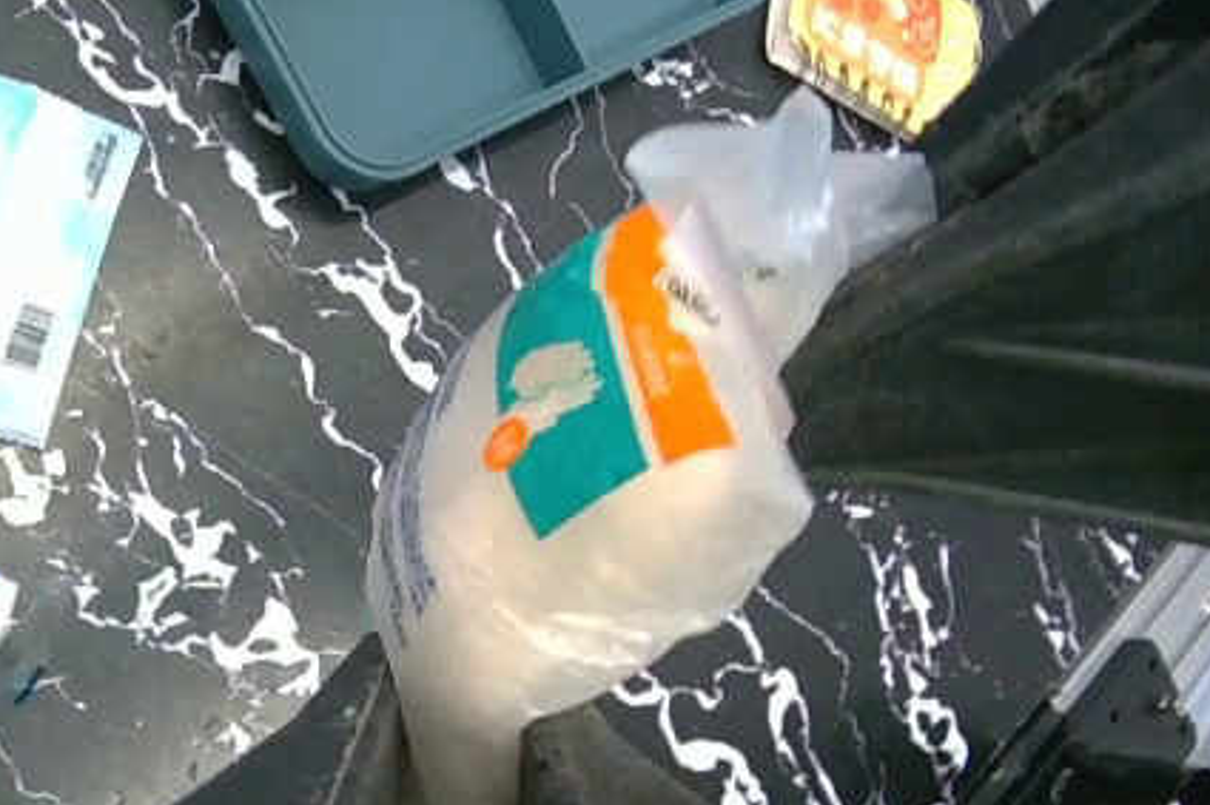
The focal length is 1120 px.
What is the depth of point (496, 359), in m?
0.121
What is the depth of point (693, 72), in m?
0.440
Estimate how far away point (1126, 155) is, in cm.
11.2
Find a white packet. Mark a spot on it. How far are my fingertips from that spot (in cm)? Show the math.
Where the fingertips would meet: pixel (458, 667), depth ≈ 14.9 cm
White packet: pixel (590, 496), depth ≈ 10.8 cm
Ahead = object depth − fingertip depth = 10.8 − 14.9 = -4.1 cm
Right of the fingertips ≈ 1.3 cm
Down from the fingertips ≈ -2.2 cm
Straight-line distance = √(ahead² + right² + down²) = √((-4.1)² + 1.3² + (-2.2)²) = 4.8 cm
